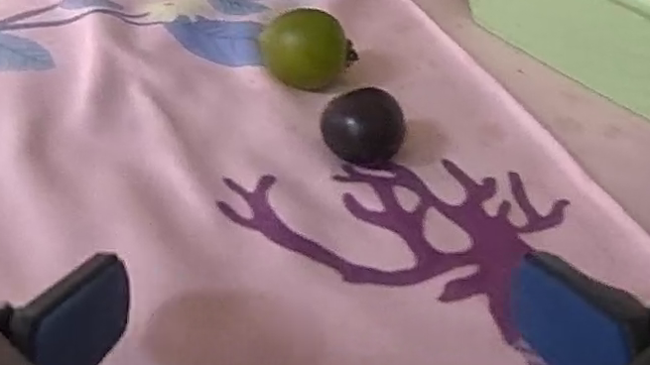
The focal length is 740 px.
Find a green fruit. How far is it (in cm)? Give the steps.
Position in the image: (304, 44)
Endpoints: (268, 70), (342, 30)
Apparent size = √((342 - 268)² + (70 - 30)²) = 84 px
Physical size ≈ 3.0 cm
Depth = focal length × physical size / apparent size = 740 × 3.0 / 84 = 26.4 cm
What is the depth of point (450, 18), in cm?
34.4
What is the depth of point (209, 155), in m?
0.22
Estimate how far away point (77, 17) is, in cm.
28.5
